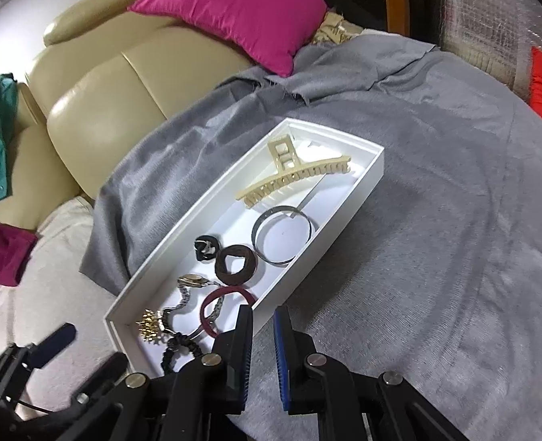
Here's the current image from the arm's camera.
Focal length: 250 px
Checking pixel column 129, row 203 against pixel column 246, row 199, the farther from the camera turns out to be pixel column 129, row 203.
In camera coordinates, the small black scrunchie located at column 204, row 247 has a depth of 255 millimeters.
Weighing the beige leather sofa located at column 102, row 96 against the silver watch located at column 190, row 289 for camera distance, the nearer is the silver watch.
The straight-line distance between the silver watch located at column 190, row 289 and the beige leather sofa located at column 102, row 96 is 437 millimeters.
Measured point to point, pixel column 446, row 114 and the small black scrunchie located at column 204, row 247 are 495 millimeters apart.
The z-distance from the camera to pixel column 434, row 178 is 262 millimeters.
